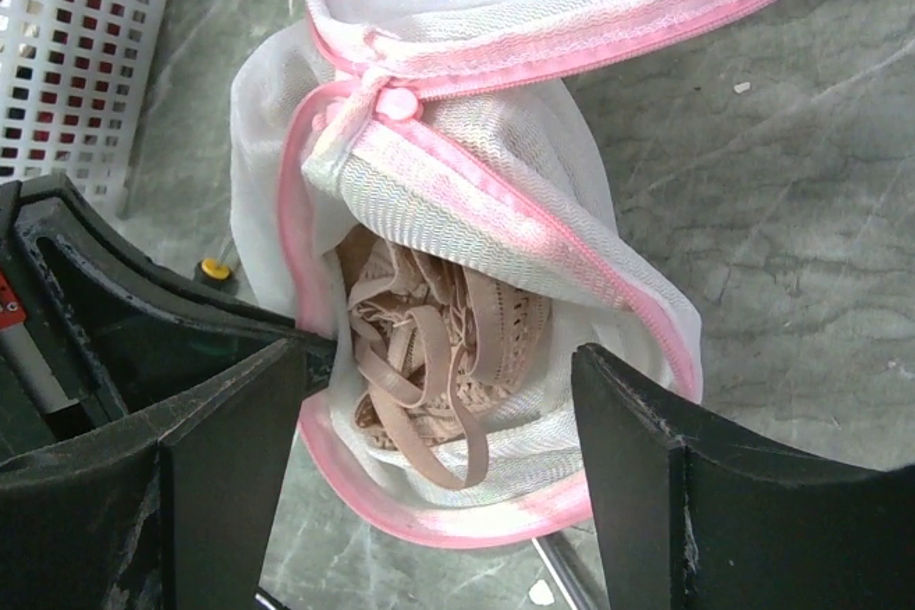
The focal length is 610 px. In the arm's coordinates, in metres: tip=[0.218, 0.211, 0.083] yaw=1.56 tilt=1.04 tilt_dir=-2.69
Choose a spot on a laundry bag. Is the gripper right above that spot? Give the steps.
Laundry bag: pixel (426, 240)
Where the gripper would land: (487, 348)
Gap right in the picture ≈ 0.003 m
Gap up in the picture ≈ 0.028 m
Picture right, in the arm's axes = (cos(yaw), sin(yaw)) = (cos(1.56), sin(1.56)) = (0.011, 1.000)
Picture up, in the arm's axes = (-sin(yaw), cos(yaw)) = (-1.000, 0.011)
Move = gap right * picture right + gap up * picture up = 0.003 * (0.011, 1.000) + 0.028 * (-1.000, 0.011) = (-0.028, 0.003) m
New position = tip + move = (0.218, 0.211) + (-0.028, 0.003) = (0.190, 0.214) m
Length of the move = sqrt((-0.028)^2 + 0.003^2) = 0.028 m
Lined up (within 0.02 m)? 0.028 >= 0.02, so no
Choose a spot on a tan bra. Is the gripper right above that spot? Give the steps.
Tan bra: pixel (447, 327)
Where the gripper would land: (487, 348)
Gap right in the picture ≈ -0.017 m
Gap up in the picture ≈ 0.005 m
Picture right, in the arm's axes = (cos(yaw), sin(yaw)) = (cos(1.56), sin(1.56)) = (0.011, 1.000)
Picture up, in the arm's axes = (-sin(yaw), cos(yaw)) = (-1.000, 0.011)
Move = gap right * picture right + gap up * picture up = -0.017 * (0.011, 1.000) + 0.005 * (-1.000, 0.011) = (-0.005, -0.017) m
New position = tip + move = (0.218, 0.211) + (-0.005, -0.017) = (0.213, 0.194) m
Length of the move = sqrt((-0.005)^2 + (-0.017)^2) = 0.018 m
Lined up (within 0.02 m)? 0.018 < 0.02, so yes
